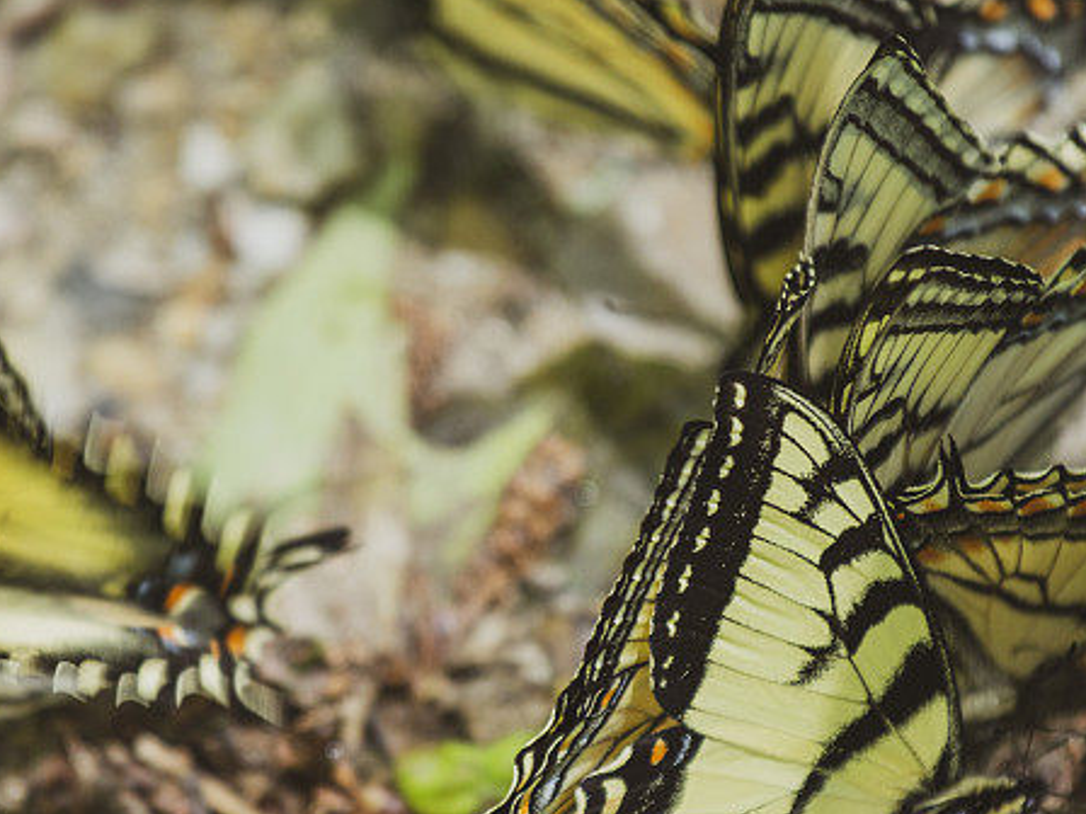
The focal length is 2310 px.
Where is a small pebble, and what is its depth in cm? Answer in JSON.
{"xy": [304, 141], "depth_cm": 24.2}
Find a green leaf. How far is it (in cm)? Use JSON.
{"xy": [316, 359], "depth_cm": 22.8}
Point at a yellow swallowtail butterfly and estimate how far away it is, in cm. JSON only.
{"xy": [839, 32], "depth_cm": 20.0}
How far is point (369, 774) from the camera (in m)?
0.208
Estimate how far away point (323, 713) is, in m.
0.211
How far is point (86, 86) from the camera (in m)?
0.245
